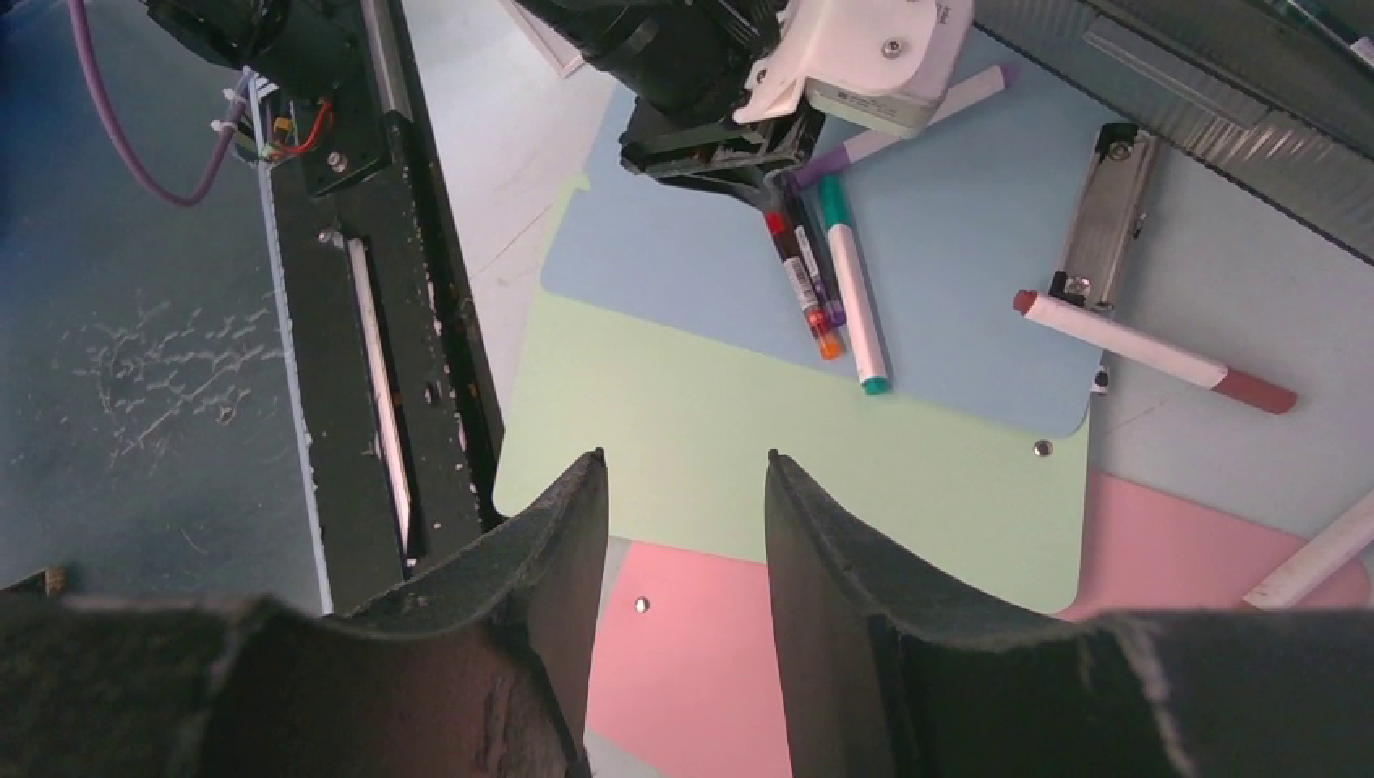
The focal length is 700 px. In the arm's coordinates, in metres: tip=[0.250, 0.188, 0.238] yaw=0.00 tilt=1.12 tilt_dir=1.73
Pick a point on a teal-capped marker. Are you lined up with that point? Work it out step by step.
Teal-capped marker: pixel (866, 347)
Going straight down, the gripper lands at: (823, 507)
Offset right in the picture ~ 0.026 m
Offset up in the picture ~ 0.078 m
Picture right, in the arm's axes = (cos(yaw), sin(yaw)) = (cos(0.00), sin(0.00)) = (1.000, 0.000)
Picture up, in the arm's axes = (-sin(yaw), cos(yaw)) = (0.000, 1.000)
Move = offset right * picture right + offset up * picture up = 0.026 * (1.000, 0.000) + 0.078 * (0.000, 1.000) = (0.026, 0.078) m
Target = tip + move = (0.250, 0.188) + (0.026, 0.078) = (0.276, 0.266) m
Distance to move = sqrt(0.026**2 + 0.078**2) = 0.082 m
Lined up (within 0.02 m)? 0.082 >= 0.02, so no
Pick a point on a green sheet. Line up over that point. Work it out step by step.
Green sheet: pixel (632, 388)
Going straight down, the gripper lands at: (823, 507)
Offset right in the picture ~ -0.105 m
Offset up in the picture ~ 0.068 m
Picture right, in the arm's axes = (cos(yaw), sin(yaw)) = (cos(0.00), sin(0.00)) = (1.000, 0.000)
Picture up, in the arm's axes = (-sin(yaw), cos(yaw)) = (0.000, 1.000)
Move = offset right * picture right + offset up * picture up = -0.105 * (1.000, 0.000) + 0.068 * (0.000, 1.000) = (-0.105, 0.068) m
Target = tip + move = (0.250, 0.188) + (-0.105, 0.068) = (0.145, 0.256) m
Distance to move = sqrt((-0.105)**2 + 0.068**2) = 0.125 m
Lined up already (within 0.02 m)? 0.125 >= 0.02, so no
